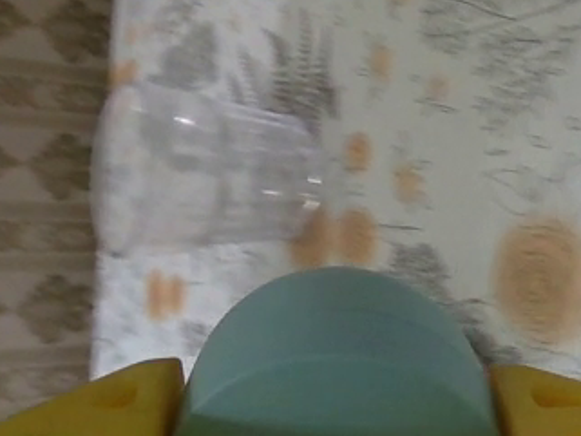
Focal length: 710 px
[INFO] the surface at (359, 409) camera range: 7.5 cm
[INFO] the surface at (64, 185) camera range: 73.1 cm
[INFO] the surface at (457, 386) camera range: 7.4 cm
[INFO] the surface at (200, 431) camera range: 7.7 cm
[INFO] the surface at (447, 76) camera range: 27.4 cm
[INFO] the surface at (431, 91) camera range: 28.3 cm
